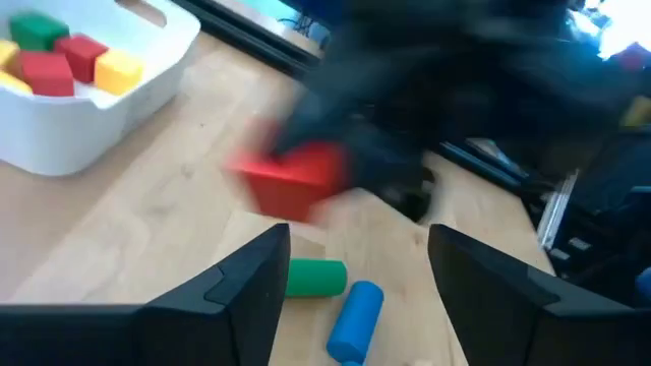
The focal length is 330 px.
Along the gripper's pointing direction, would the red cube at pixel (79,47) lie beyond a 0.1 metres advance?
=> yes
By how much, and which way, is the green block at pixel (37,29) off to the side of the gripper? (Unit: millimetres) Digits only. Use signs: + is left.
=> 261
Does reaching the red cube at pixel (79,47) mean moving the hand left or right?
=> left
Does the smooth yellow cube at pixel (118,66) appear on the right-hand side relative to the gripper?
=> no
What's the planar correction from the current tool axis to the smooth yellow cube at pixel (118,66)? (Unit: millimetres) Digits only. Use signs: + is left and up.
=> [204, 57]
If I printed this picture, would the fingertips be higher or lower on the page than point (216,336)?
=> higher
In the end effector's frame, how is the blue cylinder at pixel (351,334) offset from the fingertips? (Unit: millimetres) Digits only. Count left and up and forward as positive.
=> [-7, -130, 94]
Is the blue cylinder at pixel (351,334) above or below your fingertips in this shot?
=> below
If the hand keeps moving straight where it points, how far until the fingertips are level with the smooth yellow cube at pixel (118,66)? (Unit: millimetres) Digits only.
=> 222
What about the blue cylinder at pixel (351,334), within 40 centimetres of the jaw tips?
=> yes
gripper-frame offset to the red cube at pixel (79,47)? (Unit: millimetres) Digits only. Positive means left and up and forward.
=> [235, 73, 221]
